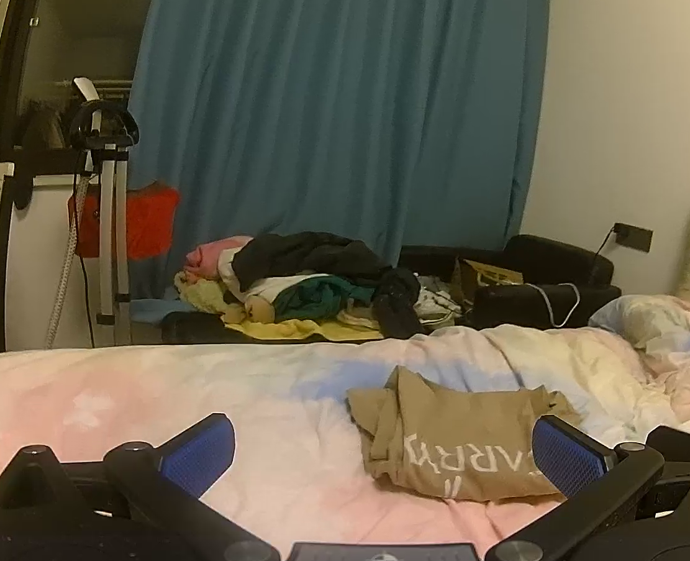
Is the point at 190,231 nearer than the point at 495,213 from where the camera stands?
Yes

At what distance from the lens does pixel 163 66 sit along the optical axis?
1465mm

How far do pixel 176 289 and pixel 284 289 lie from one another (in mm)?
469

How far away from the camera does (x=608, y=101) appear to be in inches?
64.15

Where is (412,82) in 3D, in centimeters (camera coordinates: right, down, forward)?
(27.5, -85.1, 185.4)

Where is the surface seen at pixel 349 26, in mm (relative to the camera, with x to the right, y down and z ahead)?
(0, -1056, 1725)

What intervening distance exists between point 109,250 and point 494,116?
1784 mm

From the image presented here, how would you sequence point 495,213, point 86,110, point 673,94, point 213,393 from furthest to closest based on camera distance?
point 495,213, point 673,94, point 86,110, point 213,393

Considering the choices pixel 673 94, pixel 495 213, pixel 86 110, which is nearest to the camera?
pixel 86 110

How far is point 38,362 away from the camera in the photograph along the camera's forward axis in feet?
2.119

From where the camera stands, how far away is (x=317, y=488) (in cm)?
50.1

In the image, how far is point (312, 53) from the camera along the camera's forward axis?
1.708 meters

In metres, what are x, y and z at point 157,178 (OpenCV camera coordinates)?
(-0.691, -0.376, 1.580)

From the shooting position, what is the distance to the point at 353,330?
1480mm

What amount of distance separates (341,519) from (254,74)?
163.1 centimetres

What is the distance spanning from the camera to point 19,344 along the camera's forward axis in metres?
1.507

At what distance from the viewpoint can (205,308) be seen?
151.0 cm

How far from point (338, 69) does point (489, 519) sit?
1718 mm

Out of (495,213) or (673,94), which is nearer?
(673,94)

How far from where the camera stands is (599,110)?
1.680 m

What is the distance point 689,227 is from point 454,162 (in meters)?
1.095

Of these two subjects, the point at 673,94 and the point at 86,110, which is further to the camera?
the point at 673,94

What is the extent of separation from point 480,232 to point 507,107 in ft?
2.125
